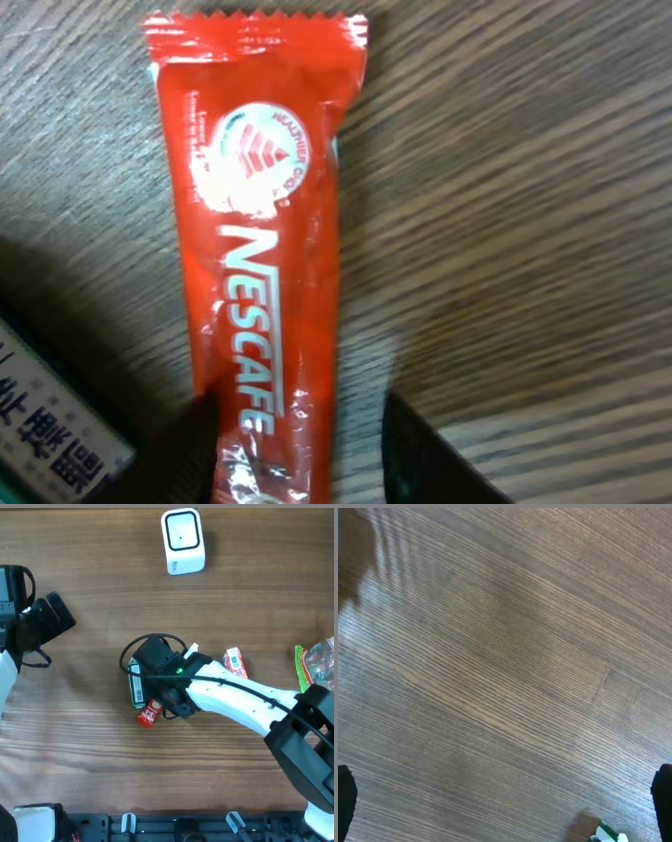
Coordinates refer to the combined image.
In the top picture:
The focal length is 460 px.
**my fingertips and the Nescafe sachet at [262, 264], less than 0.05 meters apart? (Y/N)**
Y

